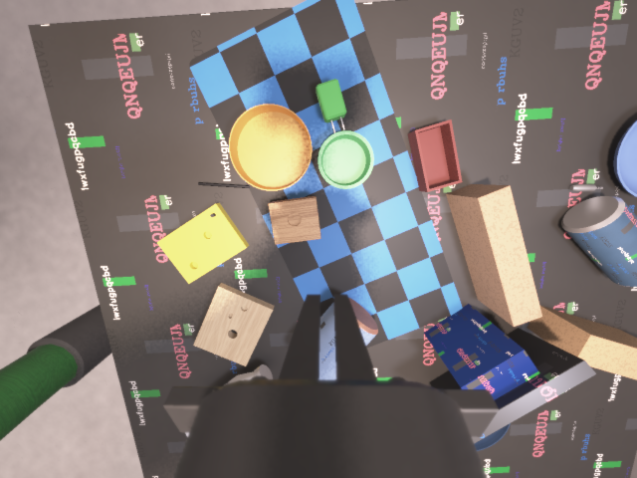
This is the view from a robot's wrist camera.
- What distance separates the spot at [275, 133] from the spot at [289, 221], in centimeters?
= 12.0
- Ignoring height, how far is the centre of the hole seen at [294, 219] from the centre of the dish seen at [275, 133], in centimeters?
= 9.4
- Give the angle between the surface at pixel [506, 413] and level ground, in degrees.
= 22
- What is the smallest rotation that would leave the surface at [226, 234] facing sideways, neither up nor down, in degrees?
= 90
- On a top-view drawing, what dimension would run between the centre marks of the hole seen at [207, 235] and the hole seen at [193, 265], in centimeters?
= 5.1
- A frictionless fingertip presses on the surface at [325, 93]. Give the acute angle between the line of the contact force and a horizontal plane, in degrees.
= 89
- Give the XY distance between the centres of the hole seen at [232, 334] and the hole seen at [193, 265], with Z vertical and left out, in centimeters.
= 12.3
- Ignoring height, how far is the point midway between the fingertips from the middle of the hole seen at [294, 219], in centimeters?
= 3.5
